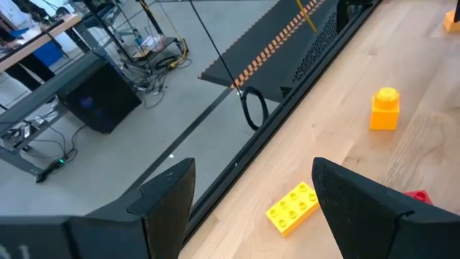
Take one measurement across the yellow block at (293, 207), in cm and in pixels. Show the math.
Physical size ≈ 3.5 cm
Endpoints: (284, 196), (304, 219)
Size in the image = sqrt((304 - 284)^2 + (219 - 196)^2) = 30 px
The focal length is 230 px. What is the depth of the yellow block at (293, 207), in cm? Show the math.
Depth = focal length * physical size / size in the image = 230 * 3.5 / 30 = 26.8 cm
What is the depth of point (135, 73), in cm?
257.9
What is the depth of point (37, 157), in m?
2.232
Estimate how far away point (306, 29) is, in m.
2.073
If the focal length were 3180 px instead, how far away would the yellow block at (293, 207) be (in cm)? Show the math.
Depth = focal length * physical size / size in the image = 3180 * 3.5 / 30 = 371.0 cm
